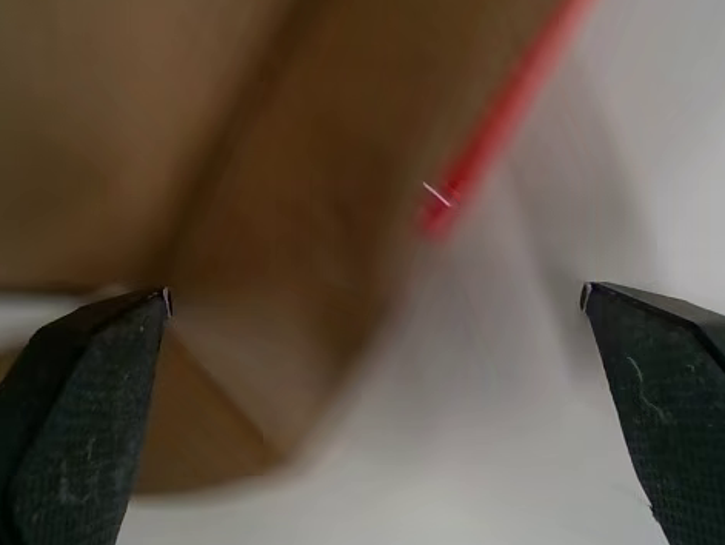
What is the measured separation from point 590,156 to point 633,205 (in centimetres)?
1.1

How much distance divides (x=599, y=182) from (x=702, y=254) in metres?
0.021

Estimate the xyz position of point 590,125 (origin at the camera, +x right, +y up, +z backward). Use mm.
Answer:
(37, 24, -98)

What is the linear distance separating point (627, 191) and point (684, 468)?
4.4cm

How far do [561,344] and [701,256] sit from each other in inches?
1.07

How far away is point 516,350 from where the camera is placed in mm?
109

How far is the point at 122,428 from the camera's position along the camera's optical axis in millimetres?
81

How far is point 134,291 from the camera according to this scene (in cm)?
9.5

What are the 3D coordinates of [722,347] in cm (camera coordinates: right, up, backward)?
(4.2, -0.9, -7.2)

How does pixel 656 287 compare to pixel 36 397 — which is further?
pixel 656 287

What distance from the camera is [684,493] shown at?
77 mm

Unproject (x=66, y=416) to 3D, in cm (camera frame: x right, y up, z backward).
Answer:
(-3.2, -1.6, -6.6)

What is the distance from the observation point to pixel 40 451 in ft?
0.198

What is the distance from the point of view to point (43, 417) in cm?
6.1

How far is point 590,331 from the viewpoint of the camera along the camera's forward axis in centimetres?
10.8

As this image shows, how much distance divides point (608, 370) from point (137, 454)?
72 mm

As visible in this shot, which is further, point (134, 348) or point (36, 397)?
point (134, 348)

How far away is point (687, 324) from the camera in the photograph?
0.076m

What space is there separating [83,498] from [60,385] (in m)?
0.014

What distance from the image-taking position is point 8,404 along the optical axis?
63mm
